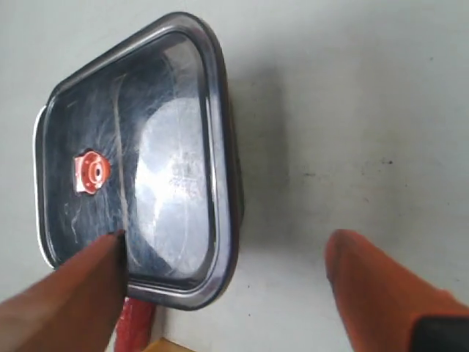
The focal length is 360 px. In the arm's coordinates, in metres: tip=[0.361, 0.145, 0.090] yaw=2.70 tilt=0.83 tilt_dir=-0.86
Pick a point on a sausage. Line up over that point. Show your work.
Sausage: at (133, 328)
Where the gripper would land: (371, 214)
Gap right in the image ≈ -0.189 m
Gap up in the image ≈ -0.124 m
Image right, in the arm's axes = (cos(yaw), sin(yaw)) = (cos(2.70), sin(2.70)) = (-0.904, 0.427)
Image up, in the arm's axes = (-sin(yaw), cos(yaw)) = (-0.427, -0.904)
Move = gap right × image right + gap up × image up = -0.189 × (-0.904, 0.427) + (-0.124) × (-0.427, -0.904) = (0.224, 0.031) m
New position = tip + move = (0.361, 0.145) + (0.224, 0.031) = (0.585, 0.176) m
Length of the move = √(0.224² + 0.031²) = 0.226 m
Lined up to begin with (within 0.02 m)? 0.226 ≥ 0.02, so no
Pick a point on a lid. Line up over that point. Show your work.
Lid: at (140, 157)
Where the gripper would land: (371, 214)
Gap right in the image ≈ -0.109 m
Gap up in the image ≈ 0.028 m
Image right, in the arm's axes = (cos(yaw), sin(yaw)) = (cos(2.70), sin(2.70)) = (-0.904, 0.427)
Image up, in the arm's axes = (-sin(yaw), cos(yaw)) = (-0.427, -0.904)
Move = gap right × image right + gap up × image up = -0.109 × (-0.904, 0.427) + 0.028 × (-0.427, -0.904) = (0.087, -0.072) m
New position = tip + move = (0.361, 0.145) + (0.087, -0.072) = (0.448, 0.073) m
Length of the move = √(0.087² + (-0.072)²) = 0.113 m
Lined up to begin with (within 0.02 m)? 0.113 ≥ 0.02, so no
